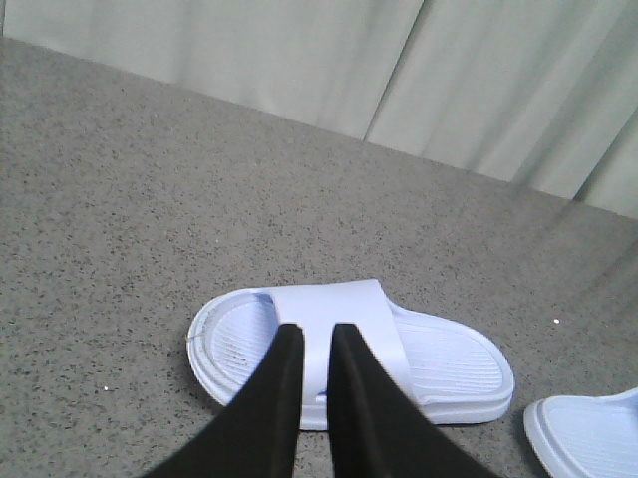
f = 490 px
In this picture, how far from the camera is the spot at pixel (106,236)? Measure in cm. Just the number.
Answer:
36.0
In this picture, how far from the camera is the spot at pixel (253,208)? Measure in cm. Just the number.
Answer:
45.7
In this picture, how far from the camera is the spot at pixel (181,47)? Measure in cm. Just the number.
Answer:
57.2
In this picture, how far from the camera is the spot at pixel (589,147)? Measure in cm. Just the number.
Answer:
76.1
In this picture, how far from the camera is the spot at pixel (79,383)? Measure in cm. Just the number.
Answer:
26.8
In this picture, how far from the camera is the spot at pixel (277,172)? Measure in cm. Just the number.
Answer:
52.5
